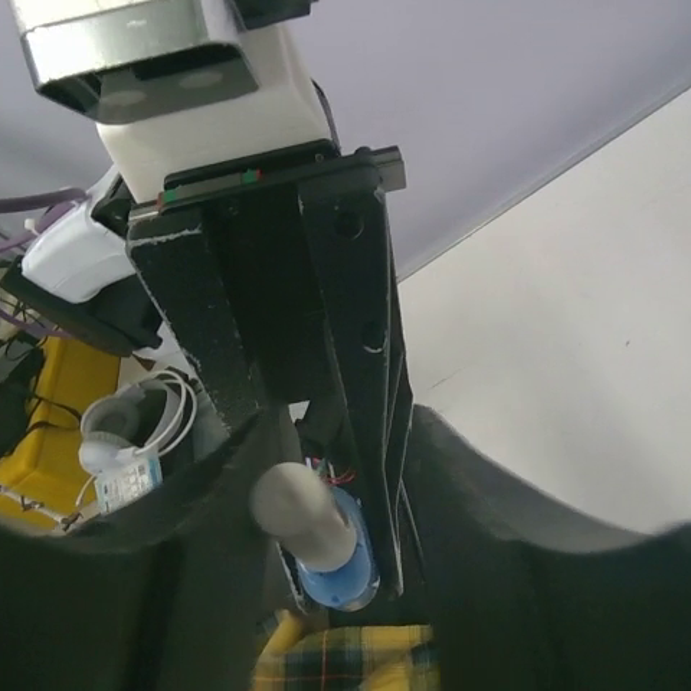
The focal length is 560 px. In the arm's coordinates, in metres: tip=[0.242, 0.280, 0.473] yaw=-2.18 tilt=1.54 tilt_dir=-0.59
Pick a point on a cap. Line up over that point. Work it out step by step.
Cap: at (298, 507)
Where the gripper would land: (385, 448)
Offset right in the picture ~ 0.006 m (measured in the arm's xy plane; from this camera angle, the point appears left of the landing spot)
Offset up in the picture ~ -0.033 m
Picture right, in the arm's axes = (cos(yaw), sin(yaw)) = (cos(-2.18), sin(-2.18)) = (-0.572, -0.820)
Picture up, in the arm's axes = (-sin(yaw), cos(yaw)) = (0.820, -0.572)
Move = offset right * picture right + offset up * picture up = 0.006 * (-0.572, -0.820) + (-0.033) * (0.820, -0.572) = (-0.030, 0.014) m
Goal = tip + move = (0.242, 0.280) + (-0.030, 0.014) = (0.212, 0.294) m
Length of the move = sqrt((-0.030)**2 + 0.014**2) = 0.033 m
Lined up before moving (within 0.02 m)? 0.033 >= 0.02, so no
